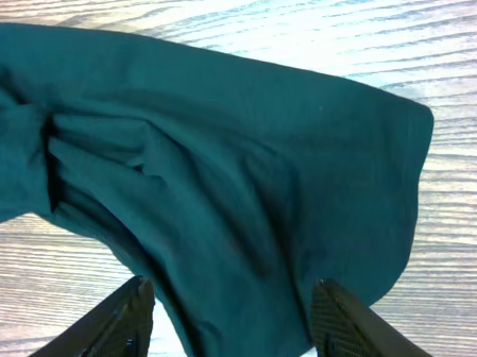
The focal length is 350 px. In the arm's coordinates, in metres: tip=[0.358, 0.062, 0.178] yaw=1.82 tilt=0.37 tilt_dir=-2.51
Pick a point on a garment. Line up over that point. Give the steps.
Garment: at (225, 162)
Where the gripper would land: (263, 194)
Gap right in the picture ~ -0.029 m
Gap up in the picture ~ 0.026 m
Picture right, in the arm's axes = (cos(yaw), sin(yaw)) = (cos(1.82), sin(1.82)) = (-0.247, 0.969)
Picture up, in the arm's axes = (-sin(yaw), cos(yaw)) = (-0.969, -0.247)
Move = gap right * picture right + gap up * picture up = -0.029 * (-0.247, 0.969) + 0.026 * (-0.969, -0.247) = (-0.018, -0.035) m
New position = tip + move = (0.358, 0.062) + (-0.018, -0.035) = (0.340, 0.027) m
Distance to move = sqrt((-0.018)**2 + (-0.035)**2) = 0.039 m
Lined up to begin with (within 0.02 m)? 0.039 >= 0.02, so no
